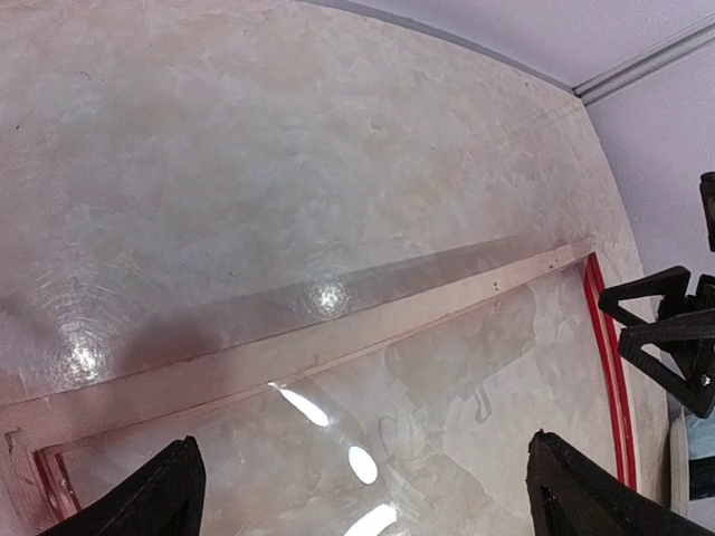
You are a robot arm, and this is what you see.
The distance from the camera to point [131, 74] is 0.149 m.
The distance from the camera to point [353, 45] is 0.236 m.
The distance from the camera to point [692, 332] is 0.165 m.
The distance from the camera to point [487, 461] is 0.211 m.
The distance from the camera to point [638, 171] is 0.518 m.
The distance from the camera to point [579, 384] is 0.290 m.
